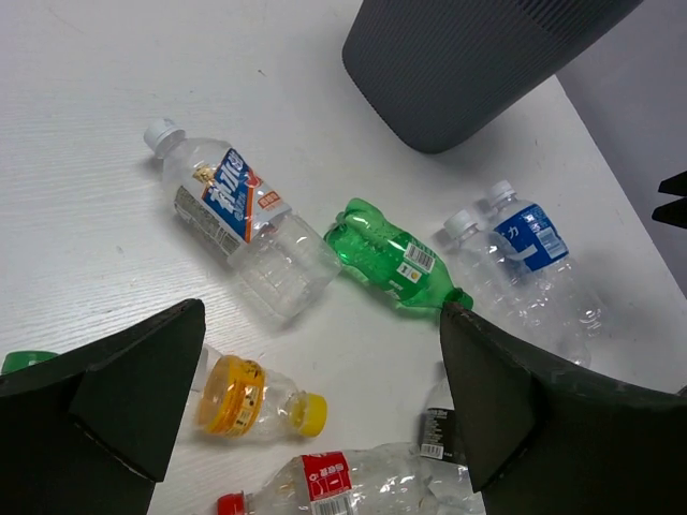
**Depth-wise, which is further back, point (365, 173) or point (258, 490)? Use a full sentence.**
Comparing how far point (365, 173) and point (258, 490) are from the camera, the farther is point (365, 173).

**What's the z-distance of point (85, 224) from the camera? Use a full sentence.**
The distance from the camera to point (85, 224) is 0.34 m.

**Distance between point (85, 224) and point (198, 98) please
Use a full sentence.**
Point (85, 224) and point (198, 98) sit about 0.17 m from each other.

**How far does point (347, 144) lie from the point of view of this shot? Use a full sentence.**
Relative to the camera, point (347, 144) sits at a depth of 0.49 m.

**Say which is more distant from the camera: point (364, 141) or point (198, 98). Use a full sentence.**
Depth comparison of point (364, 141) and point (198, 98): the farther is point (364, 141).

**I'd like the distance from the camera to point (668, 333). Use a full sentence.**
The camera sees point (668, 333) at a depth of 0.62 m.

